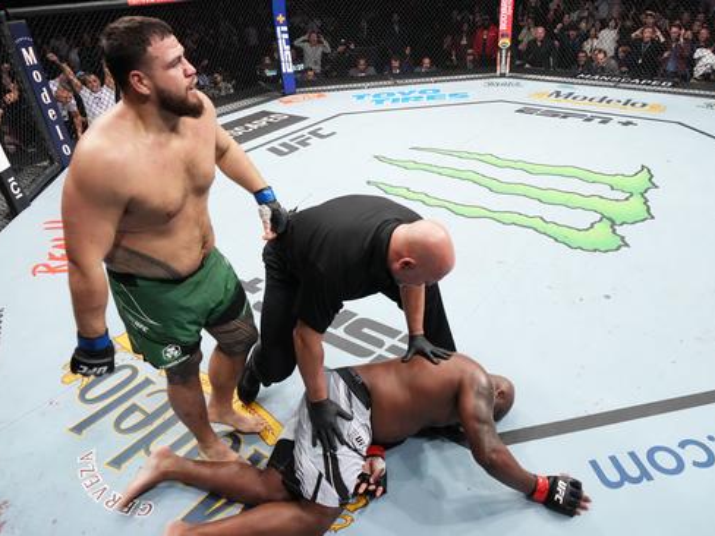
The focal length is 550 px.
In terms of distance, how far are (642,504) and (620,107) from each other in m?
4.86

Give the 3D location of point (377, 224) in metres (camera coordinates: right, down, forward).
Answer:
(0.06, -0.12, 1.59)

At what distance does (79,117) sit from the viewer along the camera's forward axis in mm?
5238

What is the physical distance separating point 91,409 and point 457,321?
1691mm

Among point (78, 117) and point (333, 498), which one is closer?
point (333, 498)

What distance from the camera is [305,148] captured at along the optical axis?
4.95 m

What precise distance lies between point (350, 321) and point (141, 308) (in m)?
1.26

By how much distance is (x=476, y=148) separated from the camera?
4735 millimetres

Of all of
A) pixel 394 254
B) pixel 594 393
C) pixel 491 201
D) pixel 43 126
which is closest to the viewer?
pixel 394 254

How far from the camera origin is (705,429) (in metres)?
2.11

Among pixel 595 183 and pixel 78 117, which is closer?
pixel 595 183

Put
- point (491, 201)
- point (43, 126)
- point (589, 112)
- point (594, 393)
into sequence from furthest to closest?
point (589, 112)
point (43, 126)
point (491, 201)
point (594, 393)

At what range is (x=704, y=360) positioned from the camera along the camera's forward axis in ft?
7.98

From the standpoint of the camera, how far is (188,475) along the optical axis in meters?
1.83

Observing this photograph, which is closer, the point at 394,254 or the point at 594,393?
the point at 394,254

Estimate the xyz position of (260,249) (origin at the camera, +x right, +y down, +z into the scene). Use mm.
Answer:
(-605, -114, 3384)

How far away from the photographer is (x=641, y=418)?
2157 mm

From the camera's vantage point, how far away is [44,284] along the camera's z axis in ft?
10.2

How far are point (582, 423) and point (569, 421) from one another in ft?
0.15

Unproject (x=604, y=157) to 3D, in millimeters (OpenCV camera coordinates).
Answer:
(1934, -870, 4470)

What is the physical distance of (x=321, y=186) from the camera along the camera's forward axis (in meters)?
4.14

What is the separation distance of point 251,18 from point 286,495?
7575 mm

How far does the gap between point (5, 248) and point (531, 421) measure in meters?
3.40
